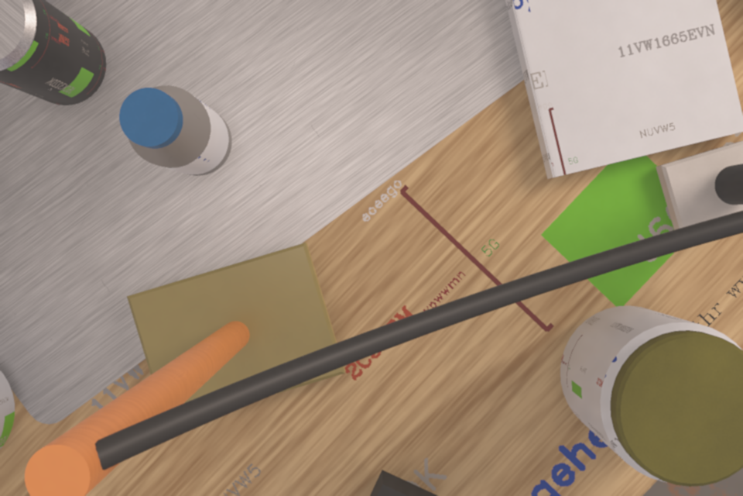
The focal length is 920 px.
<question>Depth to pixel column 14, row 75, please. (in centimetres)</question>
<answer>About 48.9 centimetres.</answer>
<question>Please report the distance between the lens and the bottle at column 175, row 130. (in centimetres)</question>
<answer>About 47.0 centimetres.</answer>
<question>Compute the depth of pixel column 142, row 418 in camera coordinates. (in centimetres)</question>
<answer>About 31.6 centimetres.</answer>
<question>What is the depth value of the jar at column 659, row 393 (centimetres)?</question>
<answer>About 47.6 centimetres.</answer>
